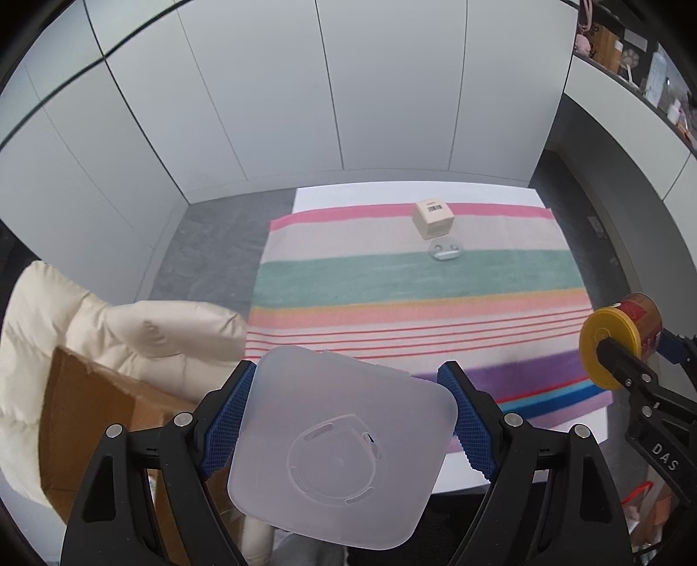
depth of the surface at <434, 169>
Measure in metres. 1.054m.
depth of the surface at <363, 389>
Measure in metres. 0.093m.
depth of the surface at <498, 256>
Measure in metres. 0.406m.
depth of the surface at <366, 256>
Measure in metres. 0.429m.
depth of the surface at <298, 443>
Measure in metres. 0.086m.
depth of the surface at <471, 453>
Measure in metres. 0.074m.
